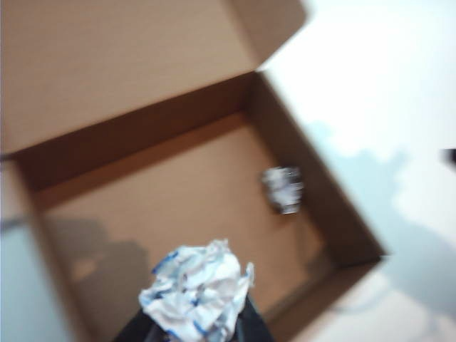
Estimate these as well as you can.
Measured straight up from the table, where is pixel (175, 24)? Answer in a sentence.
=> Pixel (175, 24) is 6.5 cm above the table.
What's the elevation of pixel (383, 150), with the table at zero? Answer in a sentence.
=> Relative to the table, the height of pixel (383, 150) is 0.0 cm.
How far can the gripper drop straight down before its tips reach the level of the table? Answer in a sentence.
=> The tool tip's height over the table is 17.1 cm.
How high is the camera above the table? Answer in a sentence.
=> The lens's height over the table is 27.1 cm.
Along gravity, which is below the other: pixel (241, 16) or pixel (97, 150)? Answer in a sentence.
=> The one that's lower is pixel (97, 150).
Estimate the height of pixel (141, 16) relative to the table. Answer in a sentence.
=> Pixel (141, 16) is 6.6 cm above the table.
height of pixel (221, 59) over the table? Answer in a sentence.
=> Pixel (221, 59) is 6.0 cm above the table.
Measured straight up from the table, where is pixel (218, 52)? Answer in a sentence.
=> Relative to the table, the height of pixel (218, 52) is 6.1 cm.
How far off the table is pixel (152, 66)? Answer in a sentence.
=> Relative to the table, the height of pixel (152, 66) is 6.1 cm.
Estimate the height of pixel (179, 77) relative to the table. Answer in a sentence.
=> Relative to the table, the height of pixel (179, 77) is 6.0 cm.
